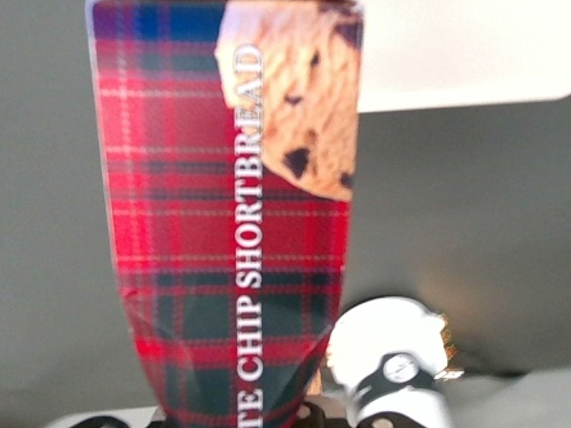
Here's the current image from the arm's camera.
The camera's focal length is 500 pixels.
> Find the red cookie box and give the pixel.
x=228, y=226
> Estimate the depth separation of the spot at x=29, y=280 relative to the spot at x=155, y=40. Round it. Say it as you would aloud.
fifty-nine centimetres
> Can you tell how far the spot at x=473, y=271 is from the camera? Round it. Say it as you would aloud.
sixty-nine centimetres
